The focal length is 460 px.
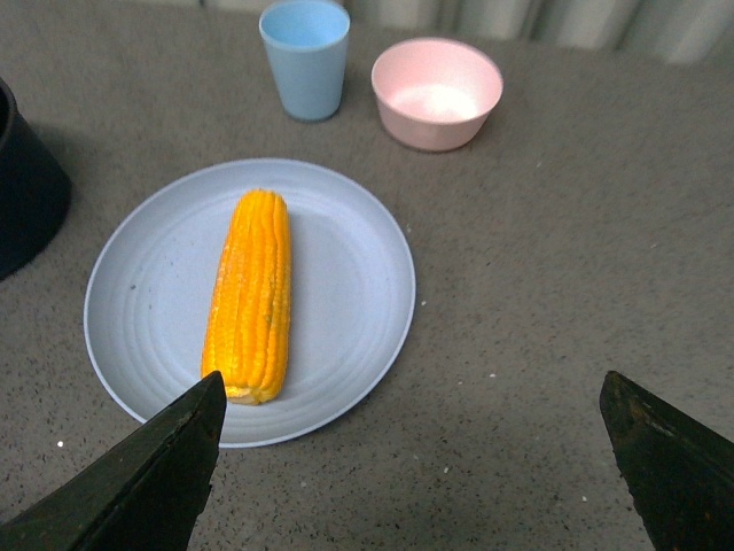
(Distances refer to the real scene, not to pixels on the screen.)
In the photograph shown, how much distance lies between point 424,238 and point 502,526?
0.696ft

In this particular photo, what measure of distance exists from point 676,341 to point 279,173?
0.330 metres

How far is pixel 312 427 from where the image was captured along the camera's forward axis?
0.866 feet

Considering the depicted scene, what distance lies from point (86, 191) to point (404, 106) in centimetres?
30.3

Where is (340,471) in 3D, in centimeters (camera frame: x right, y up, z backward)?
(-1.7, -11.8, -28.2)

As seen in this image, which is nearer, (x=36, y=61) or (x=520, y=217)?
(x=520, y=217)

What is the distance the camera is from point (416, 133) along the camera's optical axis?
40.6 centimetres

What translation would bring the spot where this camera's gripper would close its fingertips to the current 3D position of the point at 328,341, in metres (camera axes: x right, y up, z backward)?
(-0.035, -0.019, -0.217)

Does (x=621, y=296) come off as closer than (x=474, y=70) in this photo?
Yes

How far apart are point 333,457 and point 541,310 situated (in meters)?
0.186

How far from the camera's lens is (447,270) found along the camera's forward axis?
35.9 cm

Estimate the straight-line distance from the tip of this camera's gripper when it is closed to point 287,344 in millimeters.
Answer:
203

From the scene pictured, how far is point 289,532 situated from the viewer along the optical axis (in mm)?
264

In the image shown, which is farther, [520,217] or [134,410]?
[520,217]

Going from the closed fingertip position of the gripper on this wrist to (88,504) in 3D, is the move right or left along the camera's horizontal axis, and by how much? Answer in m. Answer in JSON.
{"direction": "left", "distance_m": 0.047}

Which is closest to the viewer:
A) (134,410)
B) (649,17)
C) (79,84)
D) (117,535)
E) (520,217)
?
(117,535)

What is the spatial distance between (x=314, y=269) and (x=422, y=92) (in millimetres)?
240

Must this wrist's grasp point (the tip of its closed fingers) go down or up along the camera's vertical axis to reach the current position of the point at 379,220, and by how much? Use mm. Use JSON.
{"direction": "up", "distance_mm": 68}

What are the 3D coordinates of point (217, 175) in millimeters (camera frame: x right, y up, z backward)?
(-120, 85, -364)

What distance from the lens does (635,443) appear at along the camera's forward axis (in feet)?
0.289

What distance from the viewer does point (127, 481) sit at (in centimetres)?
6.7

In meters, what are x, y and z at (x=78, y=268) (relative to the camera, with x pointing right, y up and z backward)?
(-0.224, 0.010, -0.351)

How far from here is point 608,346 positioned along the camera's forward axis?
0.330 metres

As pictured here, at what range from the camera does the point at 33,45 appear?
1.617 ft

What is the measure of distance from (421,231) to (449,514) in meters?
0.210

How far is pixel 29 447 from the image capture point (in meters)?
0.284

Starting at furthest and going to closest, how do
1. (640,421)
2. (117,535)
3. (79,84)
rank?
1. (79,84)
2. (640,421)
3. (117,535)
